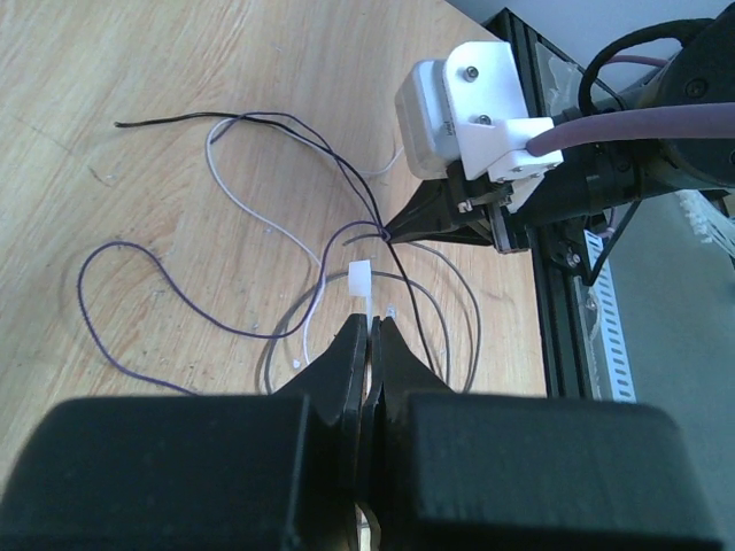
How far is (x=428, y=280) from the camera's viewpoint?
1.209 feet

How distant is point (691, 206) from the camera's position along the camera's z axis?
28.64 inches

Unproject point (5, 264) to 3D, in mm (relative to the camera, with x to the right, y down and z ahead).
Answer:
(-180, -6, 220)

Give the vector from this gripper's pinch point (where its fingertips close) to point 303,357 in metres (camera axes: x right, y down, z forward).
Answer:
(-0.034, 0.034, 0.136)

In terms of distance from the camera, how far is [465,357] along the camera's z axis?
1.175 ft

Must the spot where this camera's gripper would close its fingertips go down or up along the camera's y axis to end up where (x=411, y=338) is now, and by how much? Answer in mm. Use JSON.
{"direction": "down", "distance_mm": 28}

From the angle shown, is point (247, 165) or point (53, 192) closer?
point (53, 192)

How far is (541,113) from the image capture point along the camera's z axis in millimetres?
578

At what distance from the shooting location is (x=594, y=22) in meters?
0.653

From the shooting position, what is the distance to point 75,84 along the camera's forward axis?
272 mm

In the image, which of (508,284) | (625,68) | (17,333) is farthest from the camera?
(625,68)

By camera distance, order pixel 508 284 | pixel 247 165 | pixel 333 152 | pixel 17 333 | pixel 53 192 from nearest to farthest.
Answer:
pixel 17 333
pixel 53 192
pixel 247 165
pixel 333 152
pixel 508 284

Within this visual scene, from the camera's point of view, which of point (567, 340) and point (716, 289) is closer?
point (567, 340)

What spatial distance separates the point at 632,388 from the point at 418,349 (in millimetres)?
269

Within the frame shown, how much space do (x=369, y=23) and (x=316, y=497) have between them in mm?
496

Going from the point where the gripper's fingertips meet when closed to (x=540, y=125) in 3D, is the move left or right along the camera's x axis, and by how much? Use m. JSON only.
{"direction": "right", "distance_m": 0.068}

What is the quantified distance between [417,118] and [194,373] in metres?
0.179

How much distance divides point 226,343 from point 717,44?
25.7cm

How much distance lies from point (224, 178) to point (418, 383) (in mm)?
256

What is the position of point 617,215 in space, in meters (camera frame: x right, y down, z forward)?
(0.322, -0.079, 0.576)

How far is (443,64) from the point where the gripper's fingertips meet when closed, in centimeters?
10.7

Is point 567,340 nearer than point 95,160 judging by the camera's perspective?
No

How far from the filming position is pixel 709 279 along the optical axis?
67.8 centimetres

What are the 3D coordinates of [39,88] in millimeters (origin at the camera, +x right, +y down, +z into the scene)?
(-192, -110, 260)

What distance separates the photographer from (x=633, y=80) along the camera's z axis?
2.394ft

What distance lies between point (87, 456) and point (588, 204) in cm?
25.0

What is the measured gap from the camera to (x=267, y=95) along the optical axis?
348mm
